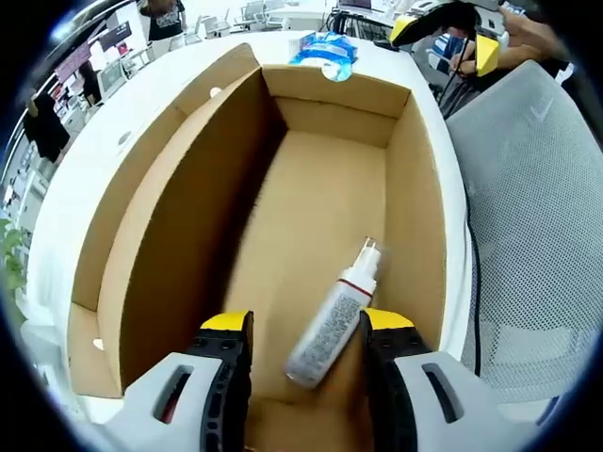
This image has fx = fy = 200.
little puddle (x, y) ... Not visible
more distant: pixel (x=323, y=232) or the open cardboard shoe box at (x=408, y=179) ... Pixel (x=323, y=232)
